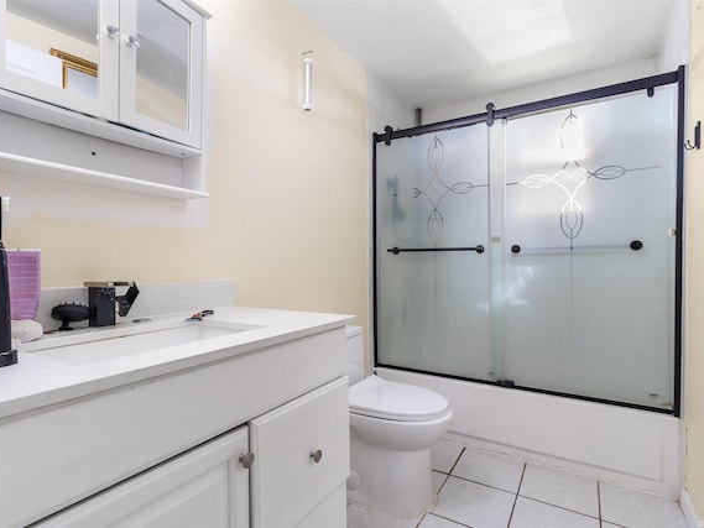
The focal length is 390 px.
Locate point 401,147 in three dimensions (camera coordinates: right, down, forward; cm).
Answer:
(33, -77, 255)

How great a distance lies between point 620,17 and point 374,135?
55.4 inches

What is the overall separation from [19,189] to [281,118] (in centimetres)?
110

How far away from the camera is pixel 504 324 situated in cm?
216

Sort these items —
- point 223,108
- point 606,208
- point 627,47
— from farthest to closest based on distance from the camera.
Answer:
1. point 627,47
2. point 606,208
3. point 223,108

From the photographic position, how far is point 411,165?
2512 millimetres

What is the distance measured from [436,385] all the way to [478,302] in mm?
557

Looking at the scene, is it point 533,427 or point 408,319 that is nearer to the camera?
point 533,427

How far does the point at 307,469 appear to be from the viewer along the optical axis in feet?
3.30

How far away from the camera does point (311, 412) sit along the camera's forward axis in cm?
102

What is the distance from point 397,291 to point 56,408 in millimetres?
2130

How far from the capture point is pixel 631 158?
1.84 m

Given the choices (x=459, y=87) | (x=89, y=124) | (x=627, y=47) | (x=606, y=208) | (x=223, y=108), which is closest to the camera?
(x=89, y=124)

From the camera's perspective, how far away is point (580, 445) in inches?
74.4

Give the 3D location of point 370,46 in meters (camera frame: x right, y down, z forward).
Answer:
(0.11, -1.24, 2.20)

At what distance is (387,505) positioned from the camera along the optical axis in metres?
1.61

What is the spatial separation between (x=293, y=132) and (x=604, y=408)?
6.57 ft

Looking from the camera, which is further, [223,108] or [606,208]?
[606,208]

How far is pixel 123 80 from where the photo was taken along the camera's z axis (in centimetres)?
108

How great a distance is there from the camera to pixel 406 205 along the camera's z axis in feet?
8.33

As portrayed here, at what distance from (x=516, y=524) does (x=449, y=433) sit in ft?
2.44

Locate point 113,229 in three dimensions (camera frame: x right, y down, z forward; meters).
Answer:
(-0.75, -0.11, 1.20)
